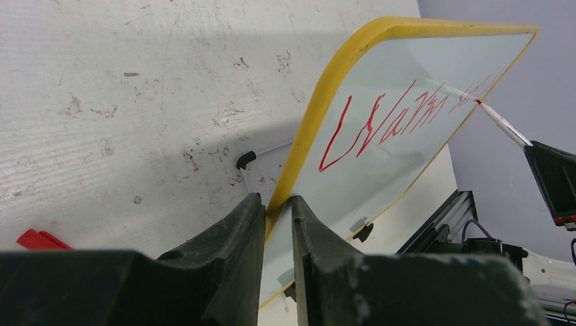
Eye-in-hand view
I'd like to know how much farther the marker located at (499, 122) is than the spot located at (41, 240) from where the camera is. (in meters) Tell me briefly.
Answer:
Looks like 0.146 metres.
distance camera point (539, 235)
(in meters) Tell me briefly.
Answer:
0.730 metres from the camera.
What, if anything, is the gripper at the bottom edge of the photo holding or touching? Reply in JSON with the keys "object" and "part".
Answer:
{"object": "white board", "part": "yellow edge"}
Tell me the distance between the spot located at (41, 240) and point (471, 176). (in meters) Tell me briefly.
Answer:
Estimated: 0.910 metres.
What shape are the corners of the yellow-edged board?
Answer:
The corners of the board are rounded.
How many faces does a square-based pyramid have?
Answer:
A square-based pyramid has five faces.
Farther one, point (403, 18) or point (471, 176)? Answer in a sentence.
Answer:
The more distant is point (471, 176).
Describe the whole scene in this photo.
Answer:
A white board with a yellow border is held up at an angle above a worn, light-coloured surface, with red writing across it. Dark gripper fingers are at the bottom of the view, and a thin white tool on a black mount reaches in from the right with its tip at the writing. A red object lies on the surface at the lower left, and black equipment and cables are at the lower right.
